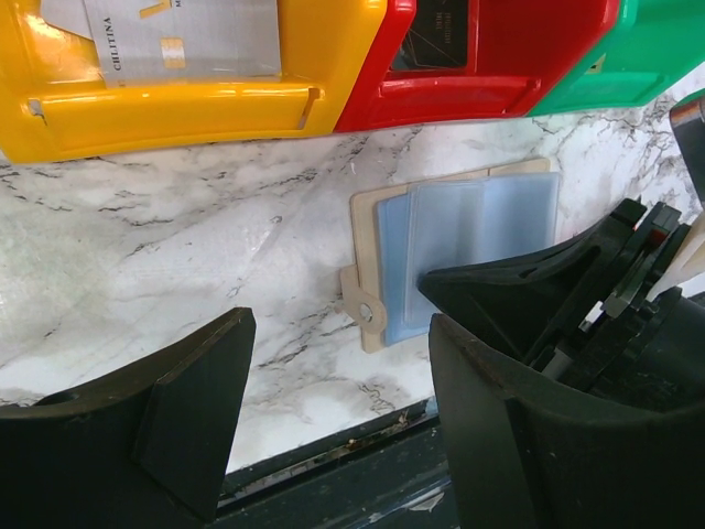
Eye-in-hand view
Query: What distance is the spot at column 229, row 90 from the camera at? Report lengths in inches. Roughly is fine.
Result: 6 in.
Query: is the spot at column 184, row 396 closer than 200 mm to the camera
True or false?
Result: True.
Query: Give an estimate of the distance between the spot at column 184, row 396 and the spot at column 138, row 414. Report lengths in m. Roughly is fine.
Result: 0.02 m.
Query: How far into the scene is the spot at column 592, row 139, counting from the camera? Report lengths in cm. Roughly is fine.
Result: 33 cm.
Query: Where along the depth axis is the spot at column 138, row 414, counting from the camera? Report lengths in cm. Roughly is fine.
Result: 7 cm.
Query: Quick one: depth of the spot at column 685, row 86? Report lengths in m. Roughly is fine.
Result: 0.37 m.
